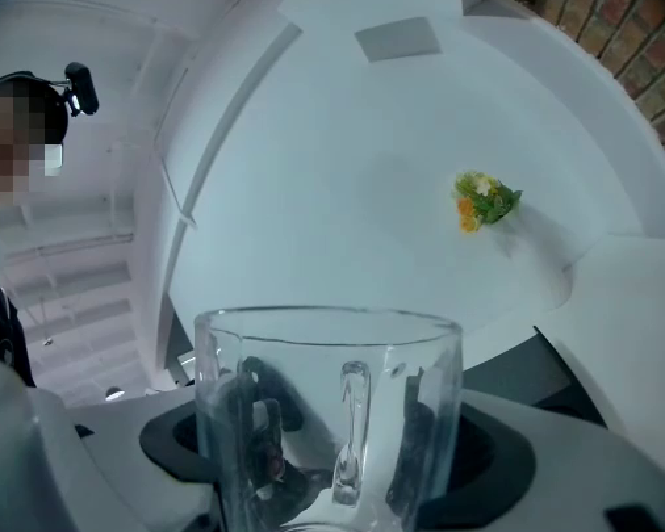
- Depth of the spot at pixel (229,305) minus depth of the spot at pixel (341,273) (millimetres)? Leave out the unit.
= 361
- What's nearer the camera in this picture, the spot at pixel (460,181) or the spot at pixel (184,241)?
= spot at pixel (460,181)
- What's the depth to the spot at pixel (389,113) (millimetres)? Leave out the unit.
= 510
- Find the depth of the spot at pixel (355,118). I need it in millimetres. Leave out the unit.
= 562
